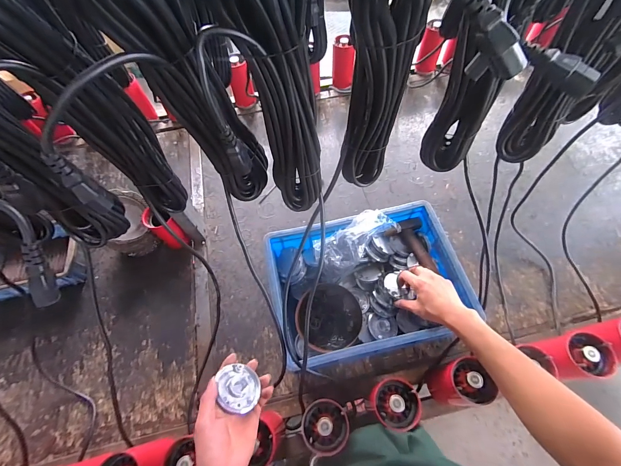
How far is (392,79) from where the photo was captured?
31.4 cm

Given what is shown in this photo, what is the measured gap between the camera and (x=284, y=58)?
26.7cm

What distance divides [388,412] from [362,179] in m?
0.40

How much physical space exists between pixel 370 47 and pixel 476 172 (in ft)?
2.53

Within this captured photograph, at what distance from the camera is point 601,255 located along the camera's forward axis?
794 mm

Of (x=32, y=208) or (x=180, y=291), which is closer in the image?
(x=32, y=208)

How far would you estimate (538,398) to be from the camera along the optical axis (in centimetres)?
39.9

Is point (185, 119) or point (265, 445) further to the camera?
point (265, 445)

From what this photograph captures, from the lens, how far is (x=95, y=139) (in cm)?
32.0

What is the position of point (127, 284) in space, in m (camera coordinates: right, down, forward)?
(-0.496, 0.139, 0.791)

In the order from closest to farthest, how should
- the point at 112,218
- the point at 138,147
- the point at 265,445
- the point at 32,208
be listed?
the point at 32,208 < the point at 138,147 < the point at 112,218 < the point at 265,445

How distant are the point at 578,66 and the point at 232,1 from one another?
0.28m

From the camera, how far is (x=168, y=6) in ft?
0.74

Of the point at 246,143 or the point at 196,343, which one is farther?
the point at 196,343

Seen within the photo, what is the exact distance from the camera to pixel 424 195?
88.5 centimetres

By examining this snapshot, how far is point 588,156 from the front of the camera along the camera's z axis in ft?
3.09

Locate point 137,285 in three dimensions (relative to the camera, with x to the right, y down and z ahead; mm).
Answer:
(-466, 143, 788)

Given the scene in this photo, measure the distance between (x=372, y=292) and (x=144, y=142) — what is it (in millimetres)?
552

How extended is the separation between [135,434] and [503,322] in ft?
2.85

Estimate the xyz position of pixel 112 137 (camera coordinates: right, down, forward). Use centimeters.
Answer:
(-21.7, -10.4, 32.1)

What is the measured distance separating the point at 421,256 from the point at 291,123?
48.6 cm

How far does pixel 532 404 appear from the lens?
1.319ft

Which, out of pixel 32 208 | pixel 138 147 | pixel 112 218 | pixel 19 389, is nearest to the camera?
pixel 32 208
